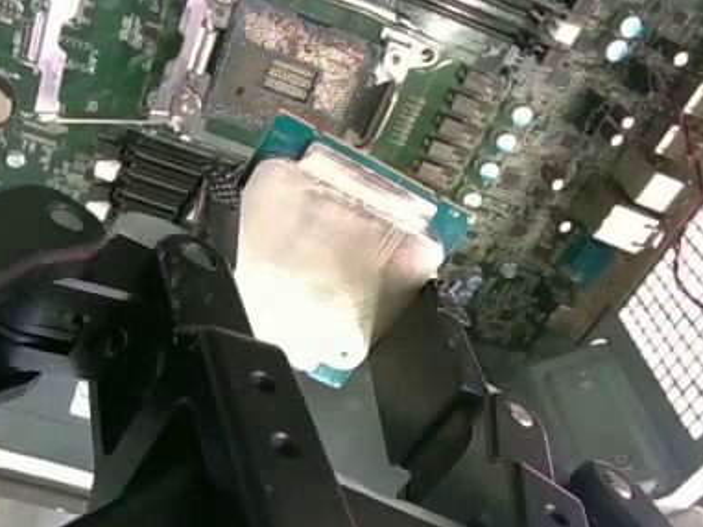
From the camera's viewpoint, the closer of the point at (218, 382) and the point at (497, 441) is the point at (218, 382).
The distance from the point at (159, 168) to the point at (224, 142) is 30 millimeters.
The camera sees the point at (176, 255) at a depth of 108 millimeters.
